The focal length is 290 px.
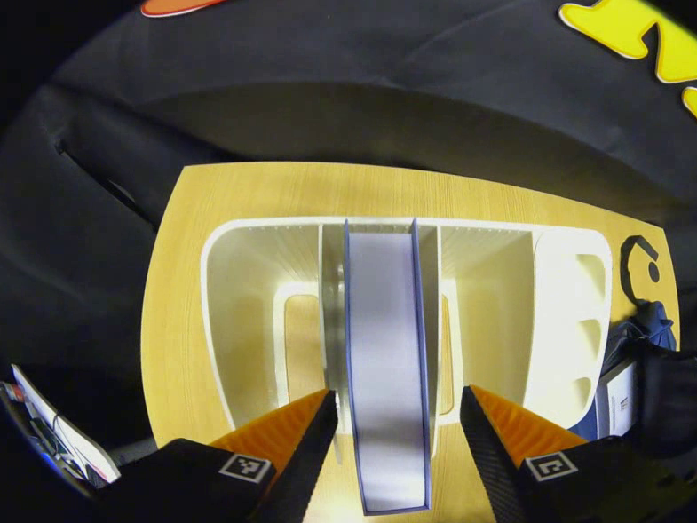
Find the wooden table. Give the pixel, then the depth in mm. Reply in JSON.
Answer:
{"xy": [182, 310], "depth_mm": 325}

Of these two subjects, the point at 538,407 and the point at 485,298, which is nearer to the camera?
the point at 538,407

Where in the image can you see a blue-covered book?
(387, 355)

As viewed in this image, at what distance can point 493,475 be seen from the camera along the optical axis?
6.2 cm

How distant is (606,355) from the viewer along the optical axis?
0.25 m

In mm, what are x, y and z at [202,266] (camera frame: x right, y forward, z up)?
(-100, 174, -2)

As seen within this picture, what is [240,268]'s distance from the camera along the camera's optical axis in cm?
22.4

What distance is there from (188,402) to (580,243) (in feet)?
1.56

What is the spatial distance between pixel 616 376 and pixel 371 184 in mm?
510

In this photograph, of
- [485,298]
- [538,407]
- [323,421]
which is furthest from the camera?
[485,298]

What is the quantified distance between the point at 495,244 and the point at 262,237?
0.18m

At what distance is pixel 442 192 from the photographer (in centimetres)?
37.1

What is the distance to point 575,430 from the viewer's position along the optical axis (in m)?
0.24

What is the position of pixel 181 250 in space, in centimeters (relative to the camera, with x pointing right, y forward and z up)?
(-24.0, 35.0, 2.1)

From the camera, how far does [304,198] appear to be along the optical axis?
0.37m

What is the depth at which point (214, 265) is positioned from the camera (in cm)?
18.5

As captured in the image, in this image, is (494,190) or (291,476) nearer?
(291,476)

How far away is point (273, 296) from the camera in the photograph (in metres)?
0.32

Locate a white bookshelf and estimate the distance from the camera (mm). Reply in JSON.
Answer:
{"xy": [574, 310], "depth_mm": 168}

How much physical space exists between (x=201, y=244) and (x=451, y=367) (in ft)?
1.24
